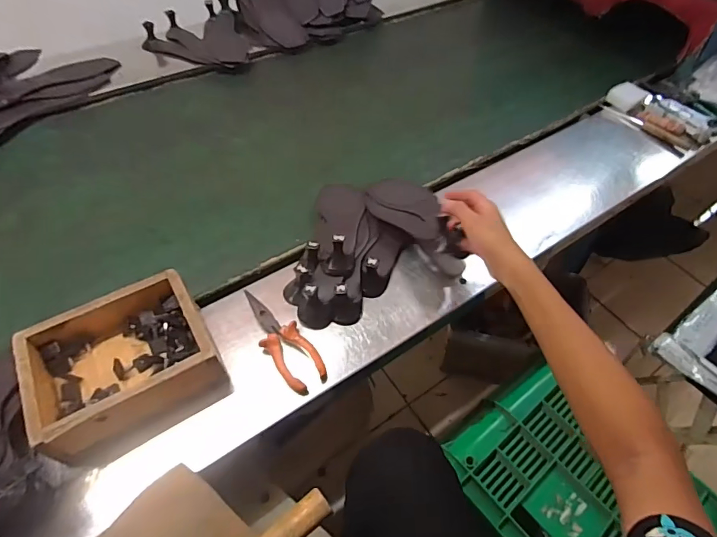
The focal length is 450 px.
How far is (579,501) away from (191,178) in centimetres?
80.6

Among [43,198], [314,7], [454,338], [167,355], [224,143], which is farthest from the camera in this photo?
[454,338]

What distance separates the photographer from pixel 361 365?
57.1 cm

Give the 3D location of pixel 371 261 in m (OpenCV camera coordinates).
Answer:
(0.020, -0.010, 0.606)

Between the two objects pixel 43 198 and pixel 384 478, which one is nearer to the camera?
pixel 384 478

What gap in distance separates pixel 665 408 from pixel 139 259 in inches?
52.57

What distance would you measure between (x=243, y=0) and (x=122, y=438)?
0.993 m

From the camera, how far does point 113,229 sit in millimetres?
709

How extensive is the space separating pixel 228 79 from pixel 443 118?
45.2 cm

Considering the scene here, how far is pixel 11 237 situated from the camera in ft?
2.308

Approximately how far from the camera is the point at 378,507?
21.97 inches

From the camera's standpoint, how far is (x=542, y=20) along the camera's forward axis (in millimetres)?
1133

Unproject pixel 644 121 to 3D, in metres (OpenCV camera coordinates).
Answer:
(0.580, -0.297, 0.844)

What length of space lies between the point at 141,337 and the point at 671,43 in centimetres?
119.8

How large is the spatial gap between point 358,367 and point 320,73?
2.242 ft

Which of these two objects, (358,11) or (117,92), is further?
(358,11)

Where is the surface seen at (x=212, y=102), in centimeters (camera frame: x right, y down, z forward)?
(-27.8, -32.3, 89.7)

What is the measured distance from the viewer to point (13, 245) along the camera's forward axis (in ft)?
2.293

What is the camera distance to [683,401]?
1104 mm

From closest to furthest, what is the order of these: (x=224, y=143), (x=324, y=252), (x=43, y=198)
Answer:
(x=324, y=252)
(x=43, y=198)
(x=224, y=143)

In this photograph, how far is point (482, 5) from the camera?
1.180m

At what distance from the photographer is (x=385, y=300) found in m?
0.624
